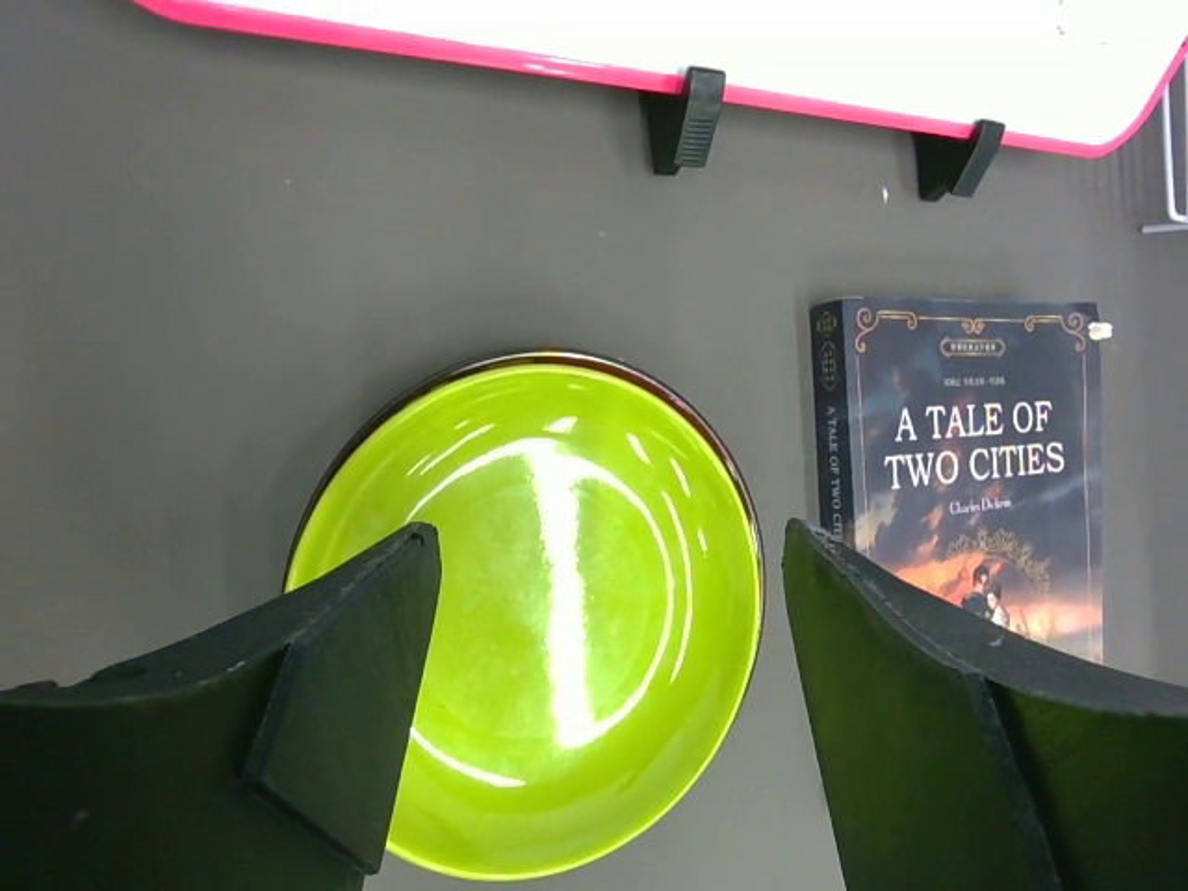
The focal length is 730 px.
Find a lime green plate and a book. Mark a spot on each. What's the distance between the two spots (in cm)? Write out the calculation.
Lime green plate: pixel (600, 613), depth ≈ 24.0 cm
Book: pixel (958, 407), depth ≈ 30.4 cm
Offset in the image plane ≈ 16.7 cm
Depth offset = 30.4 − 24.0 = 6.4 cm
Total distance = √(offset in the image plane² + depth offset²) = √(16.7² + 6.4²) = 17.9 cm
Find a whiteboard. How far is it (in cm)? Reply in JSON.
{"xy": [1070, 73], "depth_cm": 30.1}
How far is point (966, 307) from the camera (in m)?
0.306
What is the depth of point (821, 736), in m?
0.121
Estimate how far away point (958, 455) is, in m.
0.304
